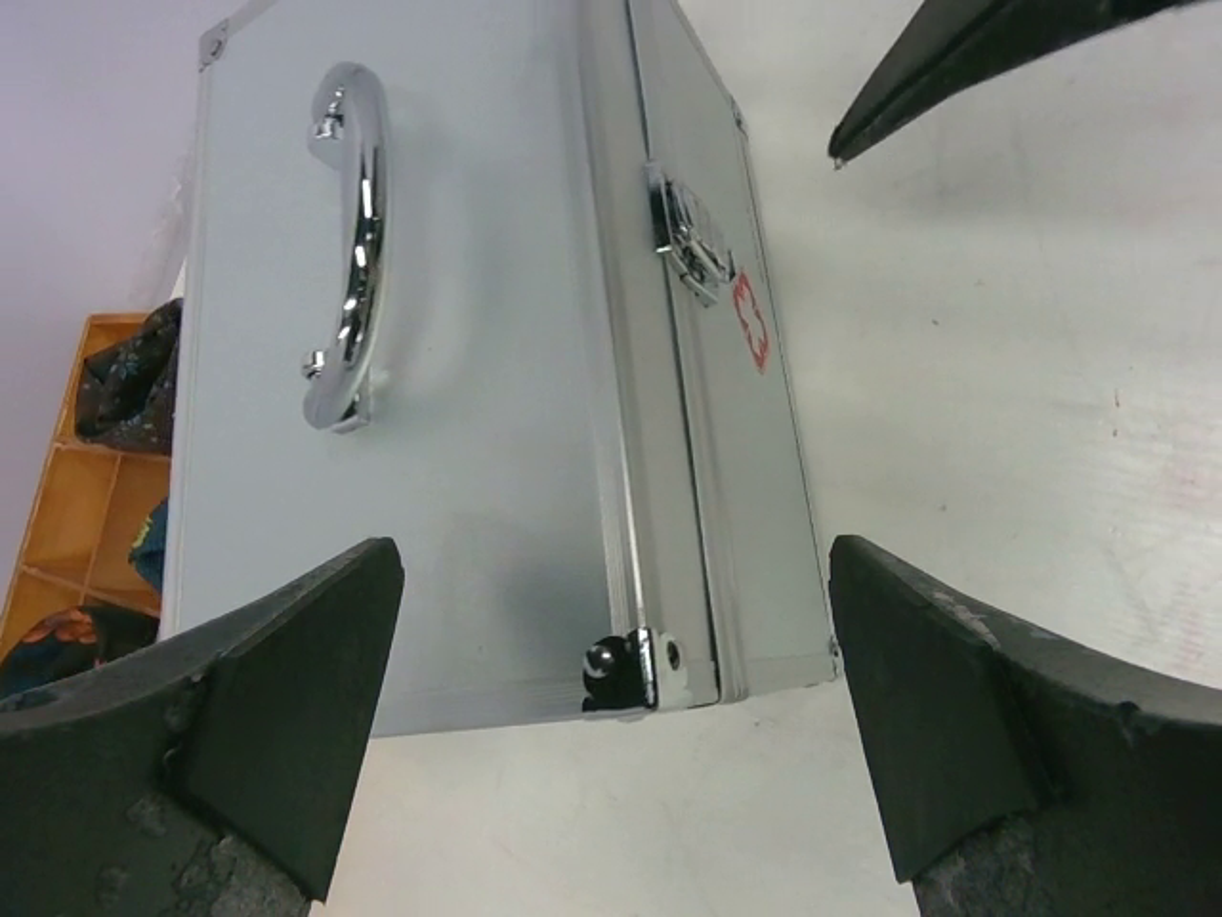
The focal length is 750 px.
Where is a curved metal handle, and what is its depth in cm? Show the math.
Position in the image: (350, 100)
Endpoints: (340, 432), (352, 64)
Size in the image = sqrt((352 - 340)^2 + (432 - 64)^2) = 368 px
Actual size: about 9.3 cm
Distance from the camera = focal length * actual size / size in the image = 750 * 9.3 / 368 = 19.0 cm
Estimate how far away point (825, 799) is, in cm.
26.5
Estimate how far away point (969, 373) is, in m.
0.271
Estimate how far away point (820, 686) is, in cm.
27.3
